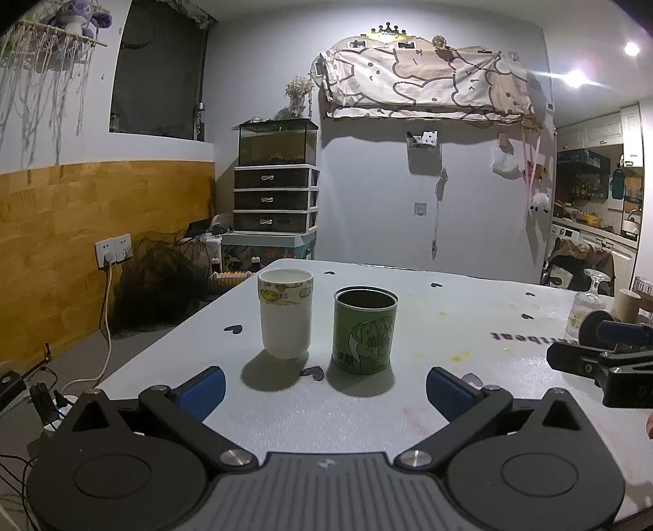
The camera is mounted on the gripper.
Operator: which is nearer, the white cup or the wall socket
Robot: The white cup.
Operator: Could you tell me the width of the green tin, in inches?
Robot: 2.7 inches.
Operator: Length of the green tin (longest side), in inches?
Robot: 4.2 inches.
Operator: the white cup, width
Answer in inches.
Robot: 2.4 inches.
